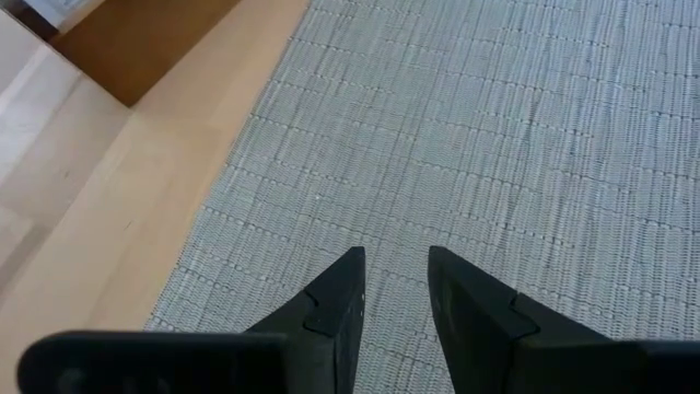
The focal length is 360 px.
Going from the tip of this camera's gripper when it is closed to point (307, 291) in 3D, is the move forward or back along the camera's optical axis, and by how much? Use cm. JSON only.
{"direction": "back", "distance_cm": 3.6}

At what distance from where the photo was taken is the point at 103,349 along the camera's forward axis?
3.5 cm

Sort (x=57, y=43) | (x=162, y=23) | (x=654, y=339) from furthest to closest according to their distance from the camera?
(x=162, y=23)
(x=57, y=43)
(x=654, y=339)

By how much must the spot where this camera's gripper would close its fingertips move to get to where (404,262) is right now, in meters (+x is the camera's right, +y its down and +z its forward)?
(0.012, 0.007, 0.045)

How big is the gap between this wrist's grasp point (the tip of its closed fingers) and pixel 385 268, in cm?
4.6

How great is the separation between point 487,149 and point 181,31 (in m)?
0.179

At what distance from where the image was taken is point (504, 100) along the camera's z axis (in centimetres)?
17.6

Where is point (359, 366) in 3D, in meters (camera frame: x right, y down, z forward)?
(0.002, 0.067, 0.143)

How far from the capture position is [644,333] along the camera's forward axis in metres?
0.137

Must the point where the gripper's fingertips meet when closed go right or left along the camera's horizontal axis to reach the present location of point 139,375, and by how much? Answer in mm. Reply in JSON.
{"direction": "left", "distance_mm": 32}

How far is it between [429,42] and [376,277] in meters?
0.129

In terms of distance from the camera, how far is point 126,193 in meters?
0.180

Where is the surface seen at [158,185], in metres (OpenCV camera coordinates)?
(-0.099, -0.008, 0.179)

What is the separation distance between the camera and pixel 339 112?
18.3 centimetres

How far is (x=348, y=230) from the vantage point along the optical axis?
16.2cm

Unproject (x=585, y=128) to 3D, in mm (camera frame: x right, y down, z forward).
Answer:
(110, -35, 166)

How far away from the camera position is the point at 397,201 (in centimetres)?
16.4

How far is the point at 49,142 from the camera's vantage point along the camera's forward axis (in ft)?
0.638

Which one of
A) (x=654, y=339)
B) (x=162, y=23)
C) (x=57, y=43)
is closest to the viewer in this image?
(x=654, y=339)

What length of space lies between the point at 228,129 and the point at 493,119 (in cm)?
13.5

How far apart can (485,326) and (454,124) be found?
12.9 centimetres

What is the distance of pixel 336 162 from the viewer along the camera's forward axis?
17.4 cm

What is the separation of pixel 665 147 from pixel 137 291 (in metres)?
0.251

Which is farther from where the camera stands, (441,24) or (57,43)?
(441,24)

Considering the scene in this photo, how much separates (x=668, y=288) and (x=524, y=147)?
8.0cm

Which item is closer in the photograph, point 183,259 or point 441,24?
point 183,259

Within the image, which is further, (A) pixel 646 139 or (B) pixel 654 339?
(A) pixel 646 139
